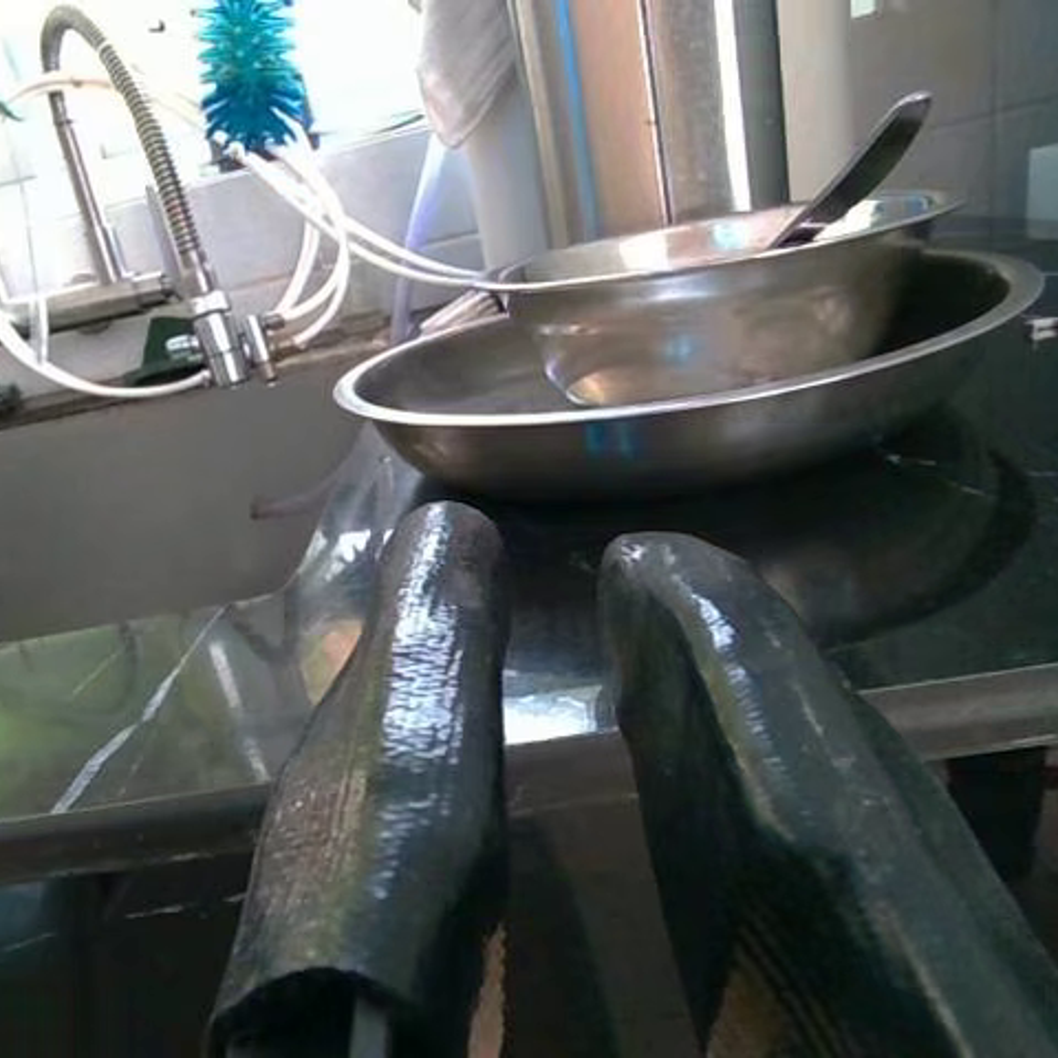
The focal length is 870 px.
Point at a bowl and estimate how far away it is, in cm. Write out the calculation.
Position in the image: (664, 314)
Opposite edges: (534, 341), (910, 266)
Size in pixels = sqrt((910 - 534)^2 + (341 - 266)^2) = 383 px
True size: about 10.4 cm
Distance = focal length * true size / size in pixels = 870 * 10.4 / 383 = 23.6 cm
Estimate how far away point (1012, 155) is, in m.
0.570
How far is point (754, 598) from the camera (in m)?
0.075
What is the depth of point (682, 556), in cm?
8.2
